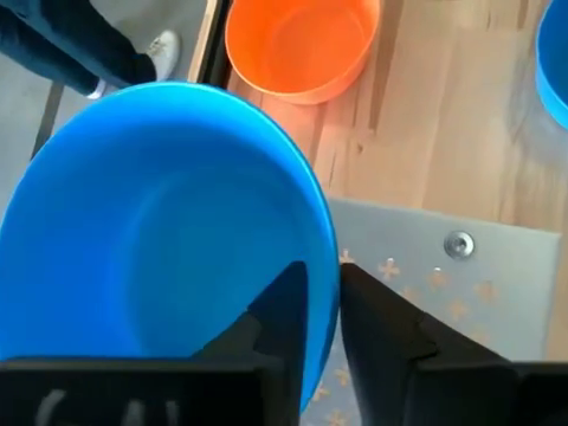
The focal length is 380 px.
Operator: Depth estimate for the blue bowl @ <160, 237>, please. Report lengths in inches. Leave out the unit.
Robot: 6.2
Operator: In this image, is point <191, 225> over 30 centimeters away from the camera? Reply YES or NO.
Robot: NO.
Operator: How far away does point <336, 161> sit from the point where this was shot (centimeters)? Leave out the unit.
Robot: 30.9
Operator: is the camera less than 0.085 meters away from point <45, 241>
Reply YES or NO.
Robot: NO.
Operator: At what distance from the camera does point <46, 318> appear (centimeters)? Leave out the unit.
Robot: 13.6
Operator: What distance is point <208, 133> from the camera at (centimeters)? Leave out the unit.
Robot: 13.0
